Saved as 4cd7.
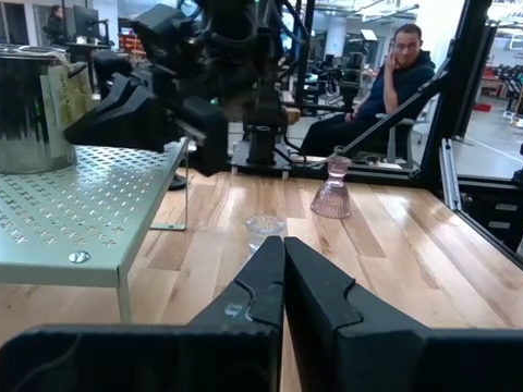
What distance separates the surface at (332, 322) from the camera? 60 millimeters
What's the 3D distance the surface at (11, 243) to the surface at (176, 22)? 214 millimeters
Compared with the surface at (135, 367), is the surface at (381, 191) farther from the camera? yes
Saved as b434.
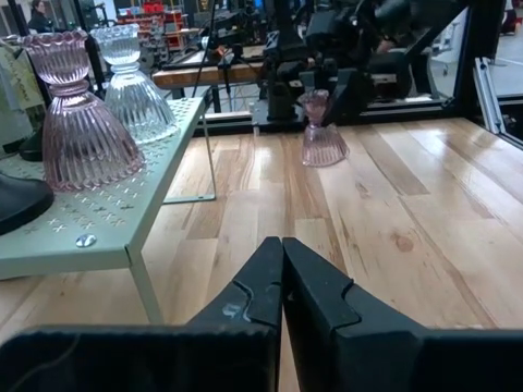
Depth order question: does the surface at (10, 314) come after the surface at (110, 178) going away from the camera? yes
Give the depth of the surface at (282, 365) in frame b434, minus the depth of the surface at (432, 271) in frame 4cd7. -252 millimeters
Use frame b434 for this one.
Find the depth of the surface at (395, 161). 555 millimeters
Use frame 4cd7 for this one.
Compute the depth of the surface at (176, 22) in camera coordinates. 297 millimeters
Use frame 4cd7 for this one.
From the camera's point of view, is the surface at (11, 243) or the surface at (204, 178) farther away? the surface at (204, 178)
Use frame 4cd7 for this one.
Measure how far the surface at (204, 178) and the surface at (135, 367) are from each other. 740 millimeters
